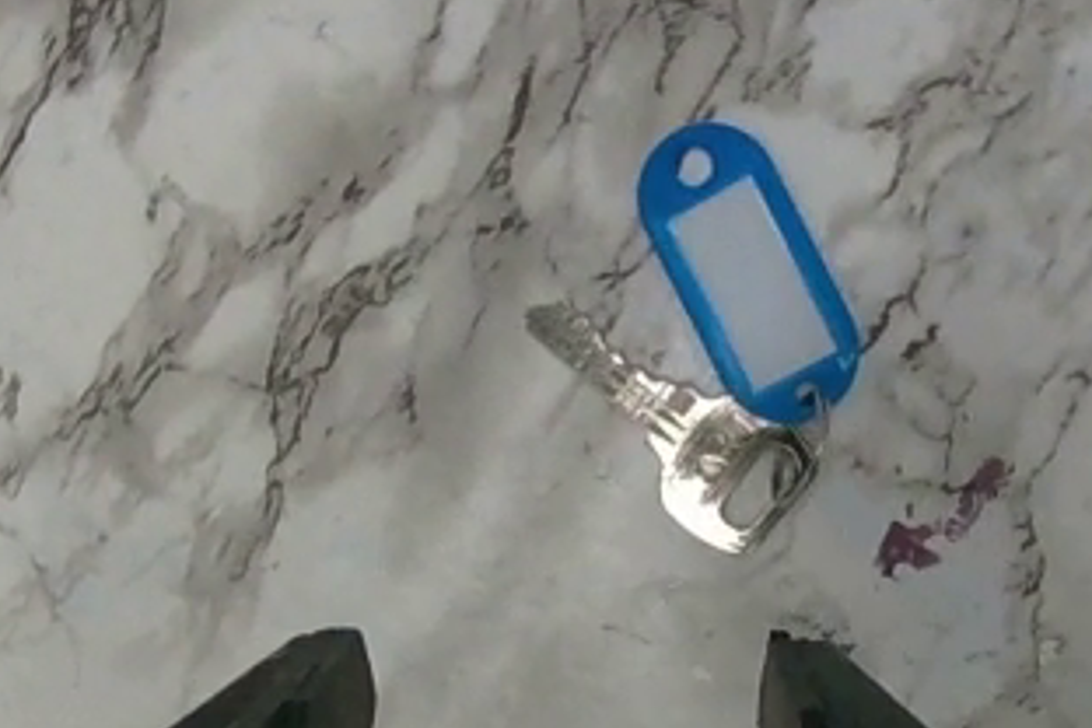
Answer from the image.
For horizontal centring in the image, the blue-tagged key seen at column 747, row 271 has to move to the left.
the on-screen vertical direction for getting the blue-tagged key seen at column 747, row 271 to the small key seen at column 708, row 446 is down
